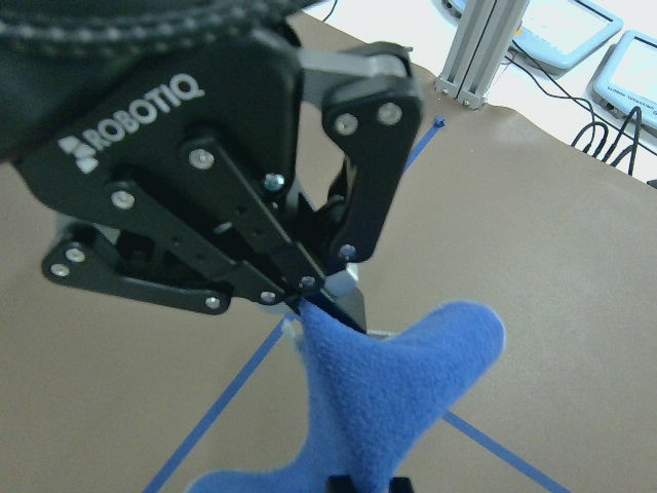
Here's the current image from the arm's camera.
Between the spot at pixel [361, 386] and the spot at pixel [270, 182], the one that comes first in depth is the spot at pixel [270, 182].
